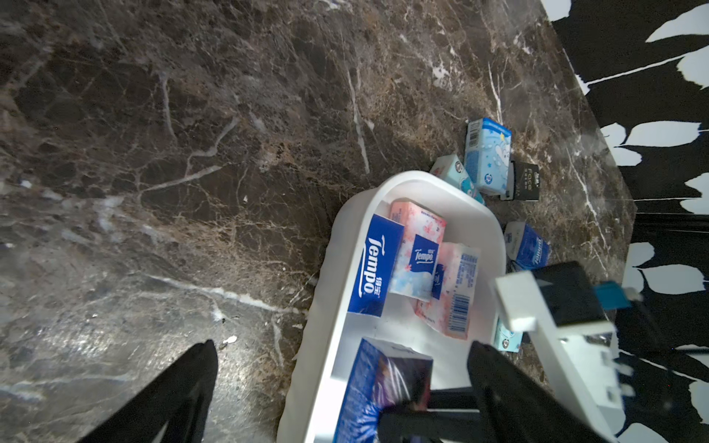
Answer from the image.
If the barcode at pixel column 459, row 314 slid a bit leftward in the camera's view, would the room between it and the gripper become larger or smaller?
smaller
As the camera sees it, on which side, right or left, is the blue pack at pixel column 373, row 264 free to be touched without a sideways swipe also catching the light-blue pack at pixel column 487, row 154?
left
If the arm swaps the places of the light-blue pack at pixel column 487, row 154 and the blue pack at pixel column 373, row 264, which way does the blue pack at pixel column 373, row 264 travel in the image, left or right?
right
